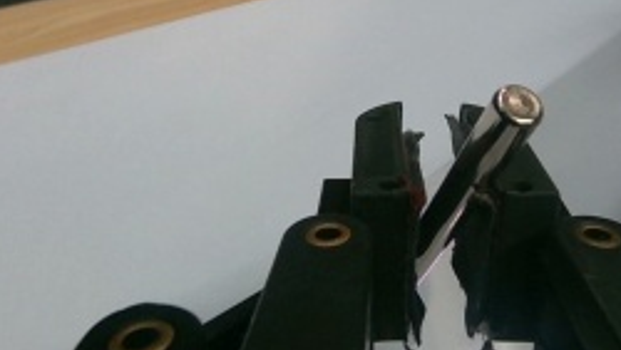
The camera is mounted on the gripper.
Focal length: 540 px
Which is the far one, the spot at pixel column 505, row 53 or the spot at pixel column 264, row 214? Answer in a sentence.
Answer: Seen from the camera, of the spot at pixel column 505, row 53 and the spot at pixel column 264, row 214 the further one is the spot at pixel column 505, row 53.
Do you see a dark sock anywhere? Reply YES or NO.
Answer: NO
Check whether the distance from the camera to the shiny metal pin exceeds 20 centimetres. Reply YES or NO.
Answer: NO
